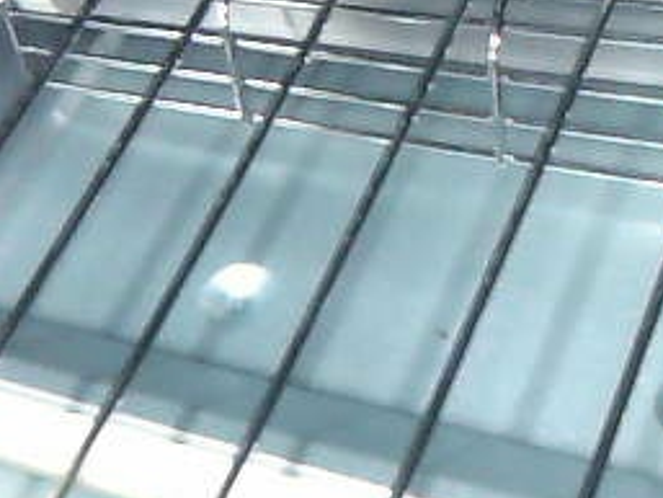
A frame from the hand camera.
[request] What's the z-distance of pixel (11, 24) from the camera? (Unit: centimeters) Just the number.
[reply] 30.0
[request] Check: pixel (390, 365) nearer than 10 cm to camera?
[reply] no
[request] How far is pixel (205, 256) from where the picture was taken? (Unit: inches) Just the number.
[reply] 10.3
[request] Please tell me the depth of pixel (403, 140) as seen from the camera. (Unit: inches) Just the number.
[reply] 9.5
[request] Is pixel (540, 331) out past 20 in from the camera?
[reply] no
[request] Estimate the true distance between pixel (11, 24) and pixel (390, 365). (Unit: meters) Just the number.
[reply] 0.134
